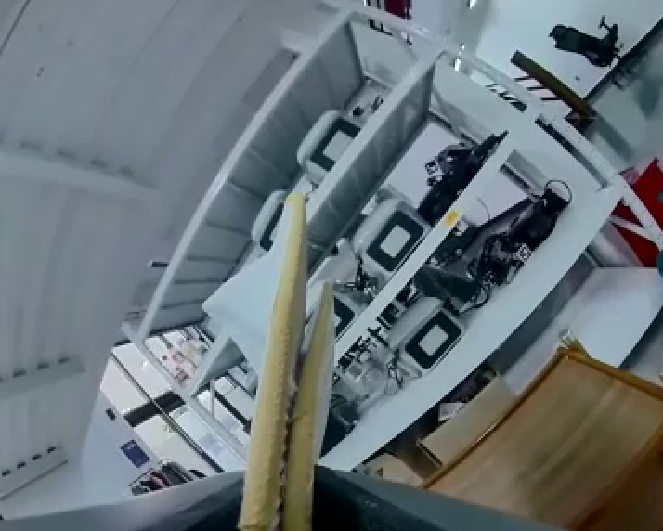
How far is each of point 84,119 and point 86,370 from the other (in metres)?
2.342

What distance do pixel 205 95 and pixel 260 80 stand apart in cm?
47.3

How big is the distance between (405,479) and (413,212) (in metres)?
1.170

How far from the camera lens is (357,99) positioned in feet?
5.382

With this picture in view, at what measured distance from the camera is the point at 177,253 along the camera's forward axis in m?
1.198

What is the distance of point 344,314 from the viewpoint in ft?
3.708

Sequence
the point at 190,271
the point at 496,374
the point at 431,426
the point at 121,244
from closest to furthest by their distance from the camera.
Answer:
the point at 496,374 → the point at 431,426 → the point at 190,271 → the point at 121,244

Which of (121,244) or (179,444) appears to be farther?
(179,444)

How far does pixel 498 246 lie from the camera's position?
1.191m

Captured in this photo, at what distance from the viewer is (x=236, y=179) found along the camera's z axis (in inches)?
49.77

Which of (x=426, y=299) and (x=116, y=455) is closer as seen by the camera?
(x=426, y=299)

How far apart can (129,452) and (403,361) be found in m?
4.504

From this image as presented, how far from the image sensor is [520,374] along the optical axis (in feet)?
4.138

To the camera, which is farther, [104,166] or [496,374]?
[104,166]

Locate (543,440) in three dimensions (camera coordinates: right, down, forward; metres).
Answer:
(0.349, 0.252, 0.341)

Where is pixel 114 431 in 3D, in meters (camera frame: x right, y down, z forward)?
(-3.395, 2.453, 3.082)

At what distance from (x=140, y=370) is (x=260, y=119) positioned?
18.630 ft

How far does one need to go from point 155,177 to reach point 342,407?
205.4 centimetres

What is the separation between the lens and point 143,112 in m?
1.571

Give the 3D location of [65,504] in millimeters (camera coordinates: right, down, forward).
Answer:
(-3307, 2795, 1727)

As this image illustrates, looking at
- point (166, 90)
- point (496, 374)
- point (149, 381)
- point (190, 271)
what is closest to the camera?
point (496, 374)

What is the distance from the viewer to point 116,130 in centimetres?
146.5

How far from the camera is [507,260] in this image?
3.770ft
